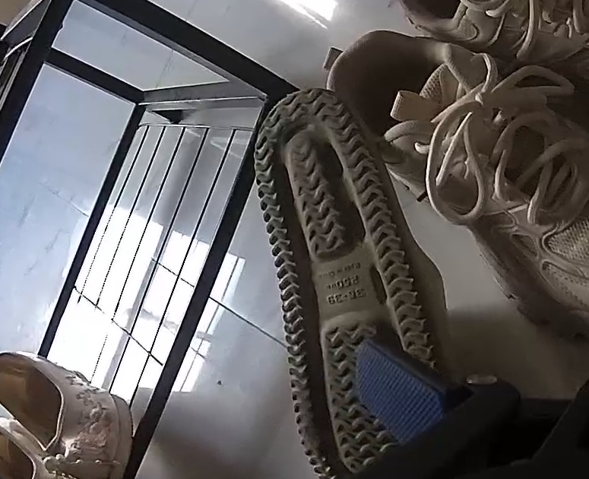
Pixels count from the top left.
Range to the spot at (145, 382)?
57 cm
Which would the camera see as farther away: the flats at (46, 428) or the matching cream slipper at (343, 261)?
The flats
Work out how far the spot at (403, 135) is from the camera's viewpoint.
29 cm
Less than 10 cm from the camera: is that where the spot at (476, 192) is?
No
Compare the spot at (80, 30) with the spot at (114, 58): which one is closer to the camera?
The spot at (114, 58)
Depth-wise, how much farther is the spot at (302, 325) than the spot at (423, 109)?
6 cm
